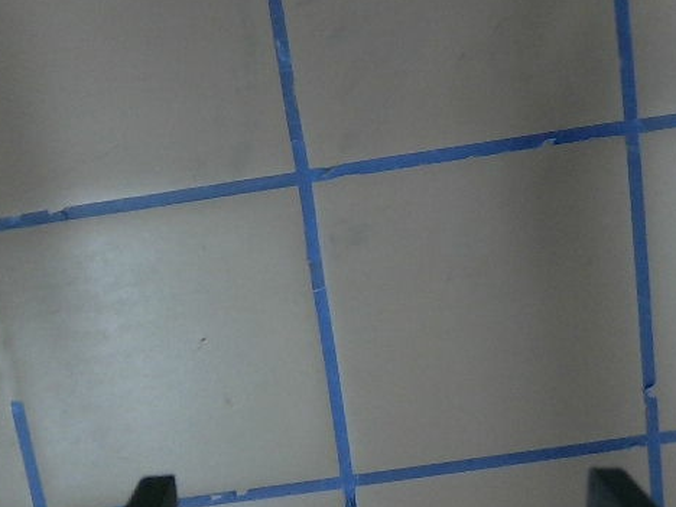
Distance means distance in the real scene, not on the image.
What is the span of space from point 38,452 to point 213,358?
0.160 metres

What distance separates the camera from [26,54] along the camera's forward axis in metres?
0.475

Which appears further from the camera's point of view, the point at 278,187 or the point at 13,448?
the point at 13,448

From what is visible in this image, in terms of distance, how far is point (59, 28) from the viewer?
472 millimetres

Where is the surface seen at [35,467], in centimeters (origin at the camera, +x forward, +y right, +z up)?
(53.0, -24.0, -16.9)

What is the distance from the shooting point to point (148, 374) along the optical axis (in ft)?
1.697

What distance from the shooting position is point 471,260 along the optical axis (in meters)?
0.502

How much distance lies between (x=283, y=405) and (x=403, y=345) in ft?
0.340

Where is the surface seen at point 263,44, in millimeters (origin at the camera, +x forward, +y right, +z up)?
(475, -53, 149)

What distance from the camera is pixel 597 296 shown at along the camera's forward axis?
50.7cm

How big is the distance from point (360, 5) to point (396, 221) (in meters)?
0.156

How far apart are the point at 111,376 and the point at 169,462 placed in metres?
0.083

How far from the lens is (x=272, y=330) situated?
511 millimetres

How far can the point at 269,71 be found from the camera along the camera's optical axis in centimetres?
47.8

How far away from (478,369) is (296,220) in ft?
0.590

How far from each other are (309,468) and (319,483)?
0.048 ft

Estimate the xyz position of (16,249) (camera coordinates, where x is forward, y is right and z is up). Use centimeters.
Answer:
(50.0, -24.1, 0.3)

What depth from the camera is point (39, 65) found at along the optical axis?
1.564ft

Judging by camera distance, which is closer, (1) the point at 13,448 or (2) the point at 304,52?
(2) the point at 304,52

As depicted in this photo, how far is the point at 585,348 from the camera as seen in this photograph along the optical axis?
514 millimetres
